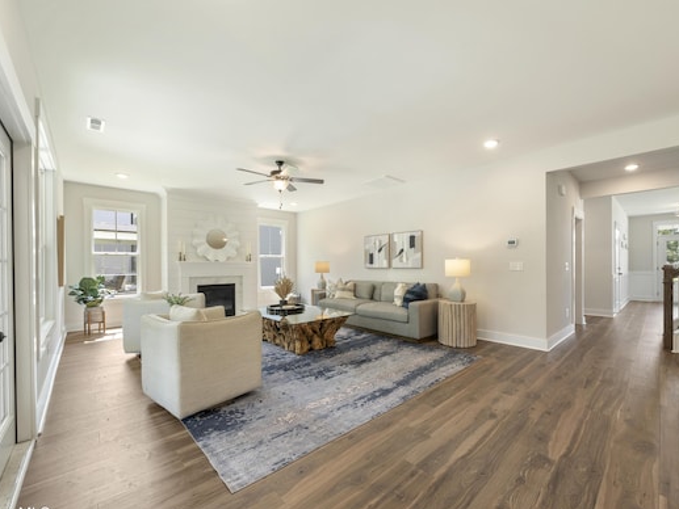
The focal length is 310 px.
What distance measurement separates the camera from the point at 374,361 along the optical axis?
3.65 meters

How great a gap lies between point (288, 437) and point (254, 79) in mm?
2655

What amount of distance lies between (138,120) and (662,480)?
4791mm

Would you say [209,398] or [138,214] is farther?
[138,214]

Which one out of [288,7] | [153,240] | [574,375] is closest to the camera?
[288,7]

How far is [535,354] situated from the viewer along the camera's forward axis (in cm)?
377

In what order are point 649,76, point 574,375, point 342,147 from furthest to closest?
1. point 342,147
2. point 574,375
3. point 649,76

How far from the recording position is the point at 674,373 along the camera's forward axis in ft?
10.1

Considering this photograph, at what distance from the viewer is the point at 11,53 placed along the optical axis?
1701 mm

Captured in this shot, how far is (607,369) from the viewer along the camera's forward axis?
3.24m

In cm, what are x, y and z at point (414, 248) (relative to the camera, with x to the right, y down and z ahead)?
(135, -10, 550)

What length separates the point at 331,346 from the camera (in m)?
4.26

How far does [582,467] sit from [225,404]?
2.51 metres

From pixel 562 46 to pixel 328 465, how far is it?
3.06m

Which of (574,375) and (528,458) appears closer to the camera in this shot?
(528,458)

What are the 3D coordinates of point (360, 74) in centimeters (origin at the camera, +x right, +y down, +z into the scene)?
(17, -137, 239)

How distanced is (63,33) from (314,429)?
306cm

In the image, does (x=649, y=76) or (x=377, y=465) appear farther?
(x=649, y=76)

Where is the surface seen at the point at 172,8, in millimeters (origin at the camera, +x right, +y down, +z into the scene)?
(-938, -1392, 1825)

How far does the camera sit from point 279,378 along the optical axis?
3162 mm

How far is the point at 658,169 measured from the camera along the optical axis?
4.71 metres

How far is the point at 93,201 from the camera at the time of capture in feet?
18.8

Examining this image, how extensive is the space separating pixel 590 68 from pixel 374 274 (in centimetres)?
457
